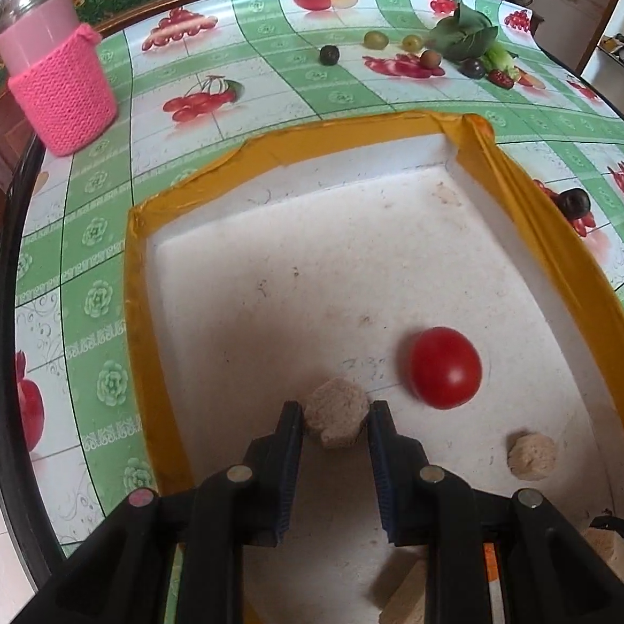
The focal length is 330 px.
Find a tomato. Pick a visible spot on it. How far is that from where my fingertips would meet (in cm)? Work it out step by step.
Where the fingertips would meet: at (332, 411), depth ~ 13.1 cm
Tomato: at (444, 359), depth ~ 11.5 cm
Ahead = object depth - fingertip depth = 11.5 - 13.1 = -1.6 cm
Right of the fingertips ~ 4.1 cm
Down from the fingertips ~ -2.2 cm
Straight-line distance = sqrt(ahead**2 + right**2 + down**2) = sqrt((-1.6)**2 + 4.1**2 + (-2.2)**2) = 4.9 cm
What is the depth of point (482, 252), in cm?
16.2
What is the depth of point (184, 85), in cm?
21.8
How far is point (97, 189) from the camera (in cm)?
17.0
